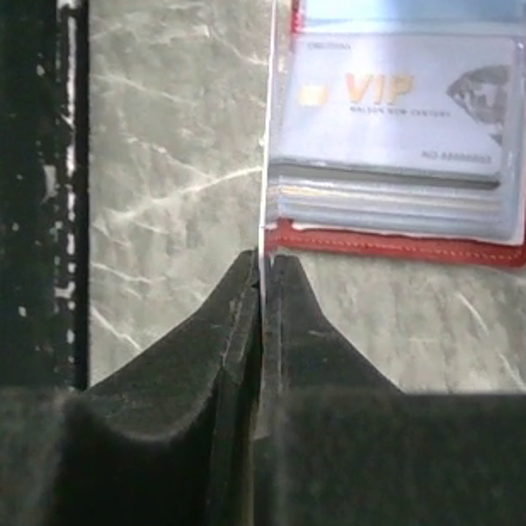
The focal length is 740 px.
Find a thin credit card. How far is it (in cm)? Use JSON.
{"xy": [400, 106], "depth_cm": 28.2}
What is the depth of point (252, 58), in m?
0.329
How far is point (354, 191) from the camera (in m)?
0.282
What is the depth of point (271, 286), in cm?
12.1
